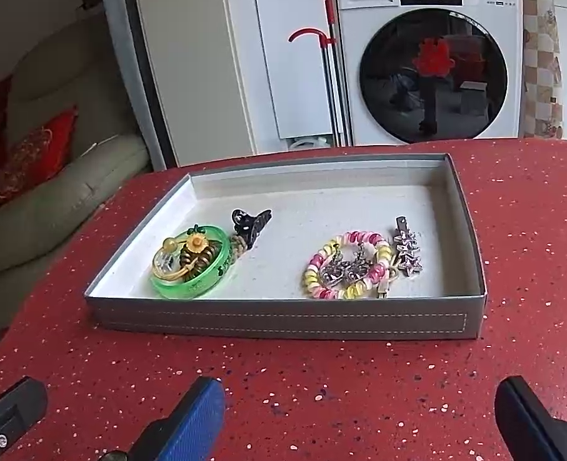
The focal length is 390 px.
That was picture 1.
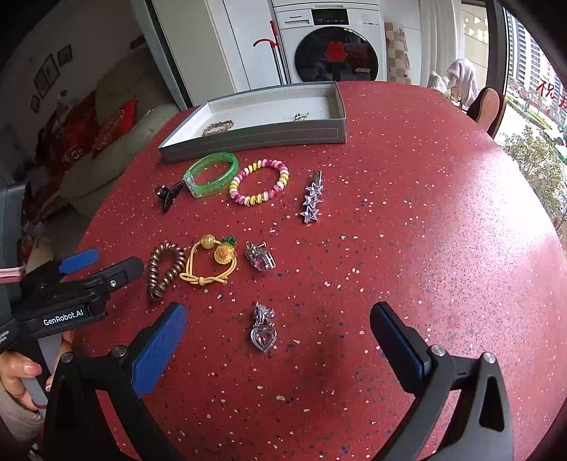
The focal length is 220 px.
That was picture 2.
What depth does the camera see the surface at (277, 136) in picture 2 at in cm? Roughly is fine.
26 cm
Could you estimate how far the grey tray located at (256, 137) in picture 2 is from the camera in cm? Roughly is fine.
26 cm
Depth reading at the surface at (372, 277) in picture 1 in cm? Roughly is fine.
25 cm
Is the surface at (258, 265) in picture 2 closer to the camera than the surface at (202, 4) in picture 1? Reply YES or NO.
YES
